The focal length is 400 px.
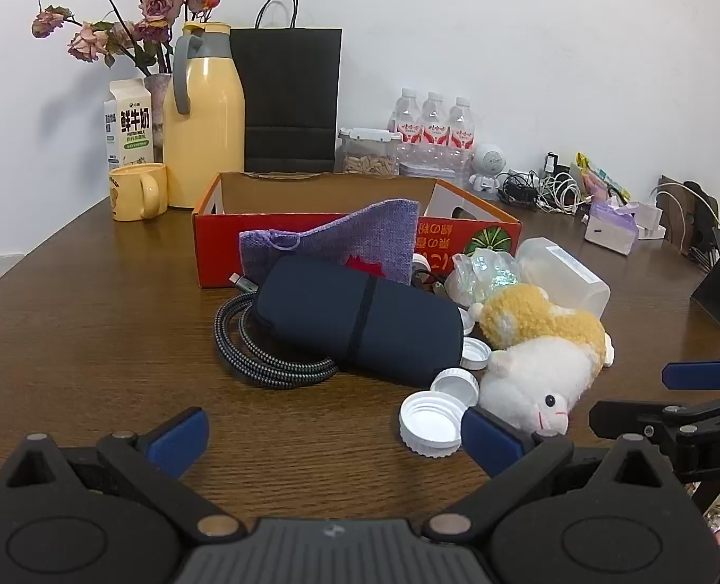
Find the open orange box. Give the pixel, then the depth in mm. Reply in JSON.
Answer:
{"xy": [294, 195], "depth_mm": 558}

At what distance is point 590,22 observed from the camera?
0.769m

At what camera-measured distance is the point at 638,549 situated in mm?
42

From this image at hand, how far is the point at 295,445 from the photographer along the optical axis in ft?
0.671

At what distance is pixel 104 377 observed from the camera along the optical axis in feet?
0.753

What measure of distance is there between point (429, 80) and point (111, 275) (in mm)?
774

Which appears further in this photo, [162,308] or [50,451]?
[162,308]

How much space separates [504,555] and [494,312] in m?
0.252

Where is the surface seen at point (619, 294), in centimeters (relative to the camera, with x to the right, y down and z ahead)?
(35.3, -0.2, 45.7)

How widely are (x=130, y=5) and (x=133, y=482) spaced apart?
0.978 m

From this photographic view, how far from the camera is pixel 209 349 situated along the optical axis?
0.896 feet

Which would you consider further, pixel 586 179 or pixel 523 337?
pixel 586 179

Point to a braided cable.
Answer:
(258,350)

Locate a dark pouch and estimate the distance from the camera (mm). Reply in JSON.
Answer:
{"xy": [359, 319], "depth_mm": 254}

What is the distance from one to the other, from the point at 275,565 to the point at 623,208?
792mm

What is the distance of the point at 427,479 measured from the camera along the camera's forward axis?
0.191 metres

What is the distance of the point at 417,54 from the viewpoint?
2.552 feet

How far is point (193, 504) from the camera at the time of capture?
62 millimetres

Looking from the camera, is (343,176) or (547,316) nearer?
(547,316)

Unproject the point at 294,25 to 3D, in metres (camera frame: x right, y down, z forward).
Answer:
(-0.131, -0.576, 0.708)
